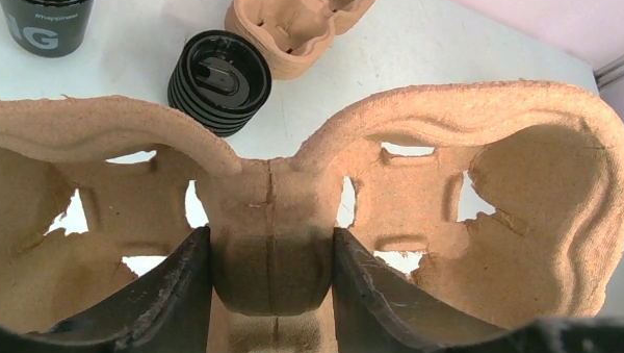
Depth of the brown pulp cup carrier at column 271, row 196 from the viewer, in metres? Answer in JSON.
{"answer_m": 0.116}
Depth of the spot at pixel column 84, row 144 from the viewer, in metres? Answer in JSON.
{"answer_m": 0.108}
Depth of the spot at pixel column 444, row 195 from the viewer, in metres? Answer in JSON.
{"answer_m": 0.165}
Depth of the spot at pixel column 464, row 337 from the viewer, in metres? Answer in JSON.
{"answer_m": 0.065}
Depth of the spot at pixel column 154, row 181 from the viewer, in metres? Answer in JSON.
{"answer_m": 0.145}
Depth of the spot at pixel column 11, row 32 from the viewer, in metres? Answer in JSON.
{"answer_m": 0.387}
